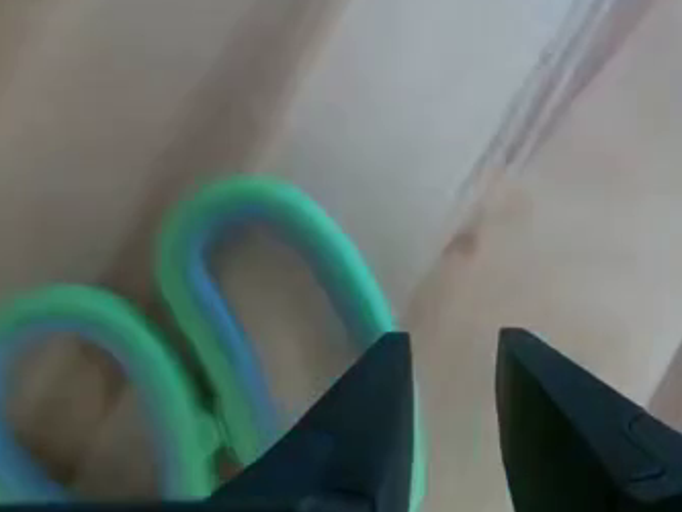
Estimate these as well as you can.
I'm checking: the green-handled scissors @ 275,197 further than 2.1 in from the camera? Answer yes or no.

yes

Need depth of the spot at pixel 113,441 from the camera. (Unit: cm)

11.7

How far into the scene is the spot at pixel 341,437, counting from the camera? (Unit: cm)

7.0

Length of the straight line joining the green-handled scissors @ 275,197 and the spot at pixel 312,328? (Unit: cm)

2.4

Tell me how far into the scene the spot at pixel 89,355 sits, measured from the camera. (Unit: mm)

117

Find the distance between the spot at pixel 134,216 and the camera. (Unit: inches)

4.6

